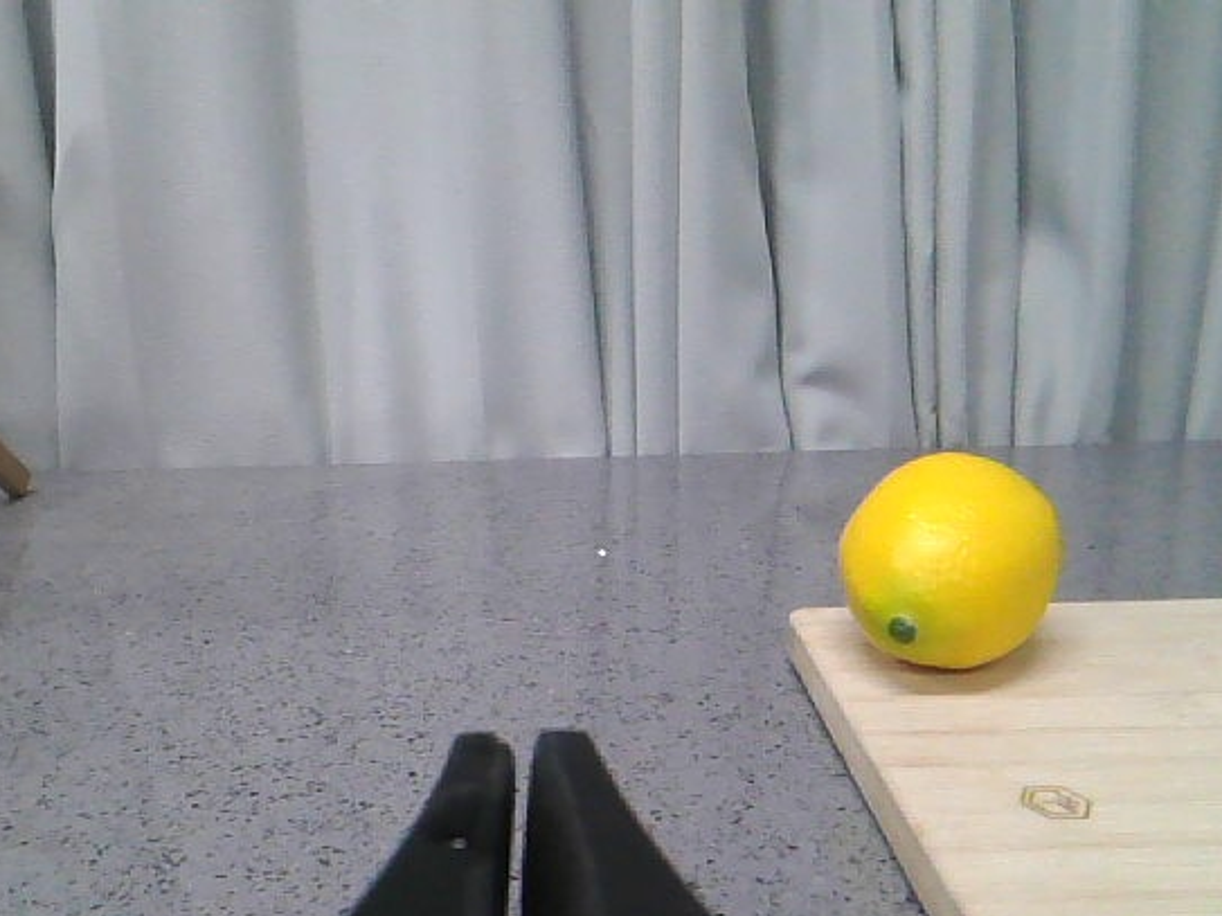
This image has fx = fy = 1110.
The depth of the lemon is 0.34m.
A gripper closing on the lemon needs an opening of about 0.07m.
